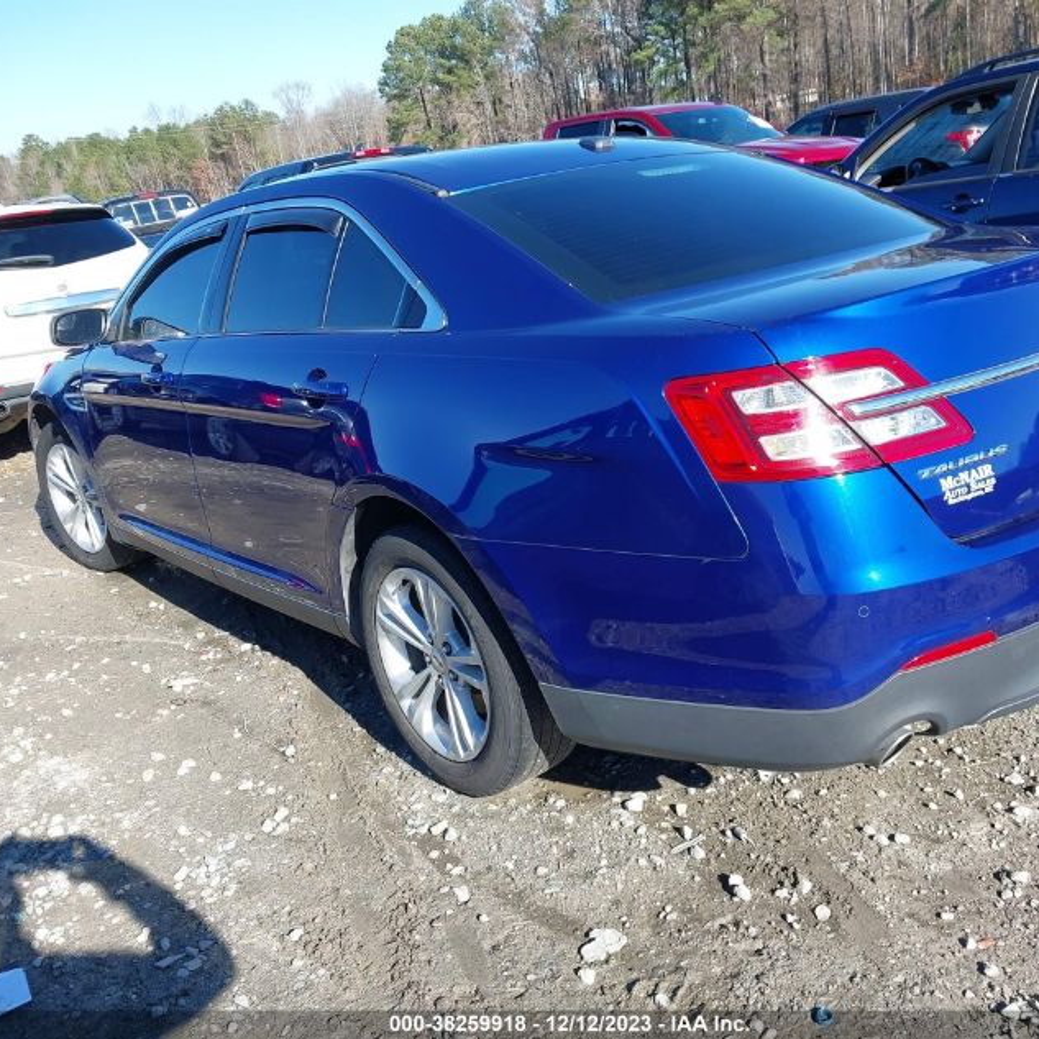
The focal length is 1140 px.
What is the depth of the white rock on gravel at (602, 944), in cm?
257.3
